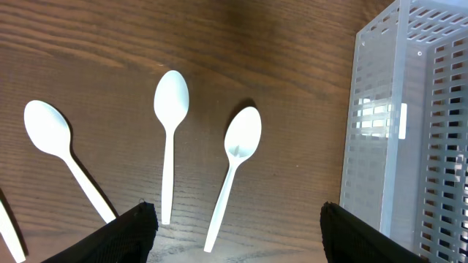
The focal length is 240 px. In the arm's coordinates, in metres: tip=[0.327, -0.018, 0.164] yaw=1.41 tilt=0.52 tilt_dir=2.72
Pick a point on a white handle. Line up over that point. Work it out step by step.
White handle: at (93, 194)
Going straight down, the gripper lands at: (211, 169)
Gap right in the picture ~ -0.126 m
Gap up in the picture ~ -0.027 m
Picture right, in the arm's axes = (cos(yaw), sin(yaw)) = (cos(1.41), sin(1.41)) = (0.160, 0.987)
Picture up, in the arm's axes = (-sin(yaw), cos(yaw)) = (-0.987, 0.160)
Move = gap right * picture right + gap up * picture up = -0.126 * (0.160, 0.987) + (-0.027) * (-0.987, 0.160) = (0.006, -0.129) m
Target = tip + move = (0.327, -0.018) + (0.006, -0.129) = (0.333, -0.147) m
Distance to move = sqrt(0.006**2 + (-0.129)**2) = 0.129 m
Lined up to begin with (within 0.02 m)? 0.129 >= 0.02, so no
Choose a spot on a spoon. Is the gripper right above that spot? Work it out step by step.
Spoon: at (244, 130)
Going straight down, the gripper lands at: (211, 169)
Gap right in the picture ~ 0.035 m
Gap up in the picture ~ 0.043 m
Picture right, in the arm's axes = (cos(yaw), sin(yaw)) = (cos(1.41), sin(1.41)) = (0.160, 0.987)
Picture up, in the arm's axes = (-sin(yaw), cos(yaw)) = (-0.987, 0.160)
Move = gap right * picture right + gap up * picture up = 0.035 * (0.160, 0.987) + 0.043 * (-0.987, 0.160) = (-0.037, 0.041) m
Target = tip + move = (0.327, -0.018) + (-0.037, 0.041) = (0.290, 0.023) m
Distance to move = sqrt((-0.037)**2 + 0.041**2) = 0.055 m
Lined up (within 0.02 m)? 0.055 >= 0.02, so no
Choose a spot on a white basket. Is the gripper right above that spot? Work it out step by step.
White basket: at (405, 193)
Going straight down, the gripper lands at: (211, 169)
Gap right in the picture ~ 0.246 m
Gap up in the picture ~ -0.034 m
Picture right, in the arm's axes = (cos(yaw), sin(yaw)) = (cos(1.41), sin(1.41)) = (0.160, 0.987)
Picture up, in the arm's axes = (-sin(yaw), cos(yaw)) = (-0.987, 0.160)
Move = gap right * picture right + gap up * picture up = 0.246 * (0.160, 0.987) + (-0.034) * (-0.987, 0.160) = (0.073, 0.237) m
Target = tip + move = (0.327, -0.018) + (0.073, 0.237) = (0.400, 0.219) m
Distance to move = sqrt(0.073**2 + 0.237**2) = 0.248 m
Lined up (within 0.02 m)? 0.248 >= 0.02, so no
